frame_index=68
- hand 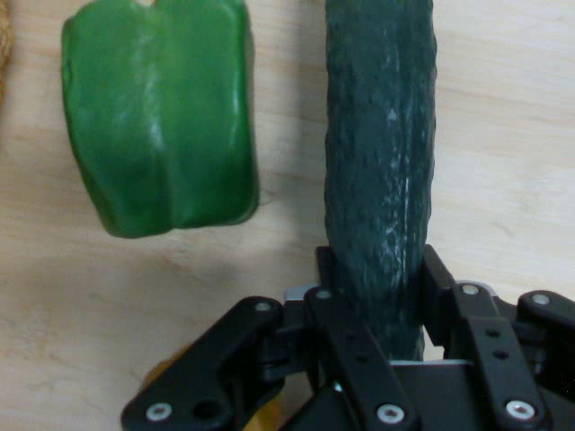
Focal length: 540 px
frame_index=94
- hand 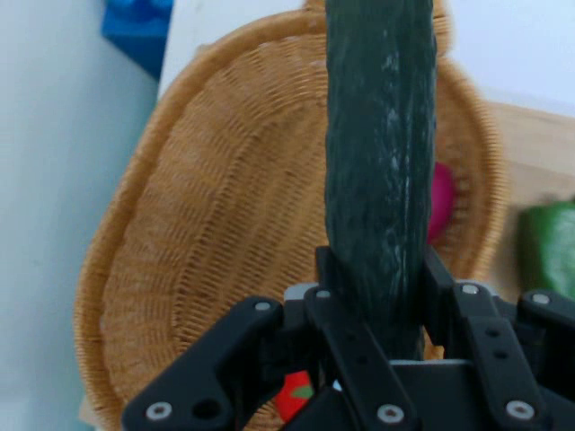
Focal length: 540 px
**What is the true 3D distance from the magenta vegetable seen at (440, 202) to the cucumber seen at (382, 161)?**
roughly 23.8 cm

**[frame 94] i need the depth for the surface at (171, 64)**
roughly 51.5 cm

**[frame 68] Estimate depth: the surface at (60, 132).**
roughly 23.2 cm

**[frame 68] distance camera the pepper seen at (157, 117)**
roughly 17.2 cm

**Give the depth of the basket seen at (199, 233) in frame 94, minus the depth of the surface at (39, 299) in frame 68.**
23.1 cm

